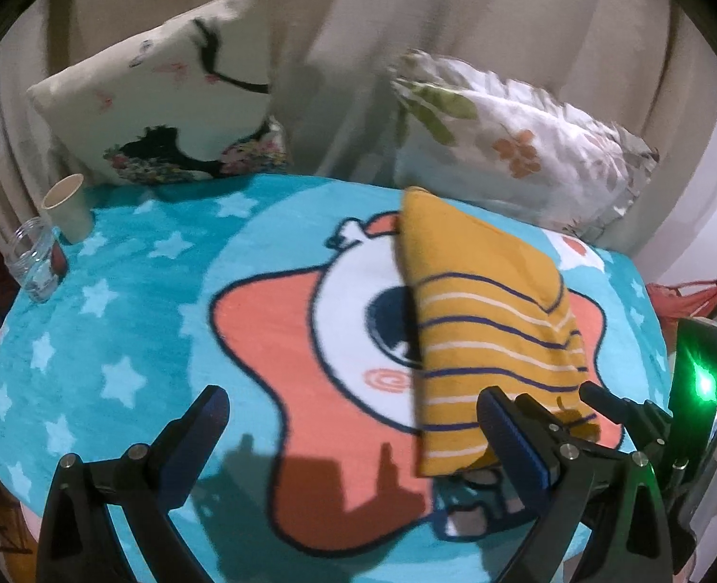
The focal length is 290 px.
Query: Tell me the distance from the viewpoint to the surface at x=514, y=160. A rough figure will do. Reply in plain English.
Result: The distance from the camera to the surface at x=514, y=160 is 34 cm.
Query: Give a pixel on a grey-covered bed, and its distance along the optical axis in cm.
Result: I can't find the grey-covered bed in this picture.
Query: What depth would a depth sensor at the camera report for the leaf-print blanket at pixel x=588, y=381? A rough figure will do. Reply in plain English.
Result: I don't see a leaf-print blanket.
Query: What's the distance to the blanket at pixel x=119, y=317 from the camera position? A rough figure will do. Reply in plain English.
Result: Measured from the camera, the blanket at pixel x=119, y=317 is 24 cm away.
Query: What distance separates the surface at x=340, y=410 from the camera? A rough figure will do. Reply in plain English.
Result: The photo places the surface at x=340, y=410 at a depth of 23 cm.
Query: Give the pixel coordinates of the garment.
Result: x=491, y=326
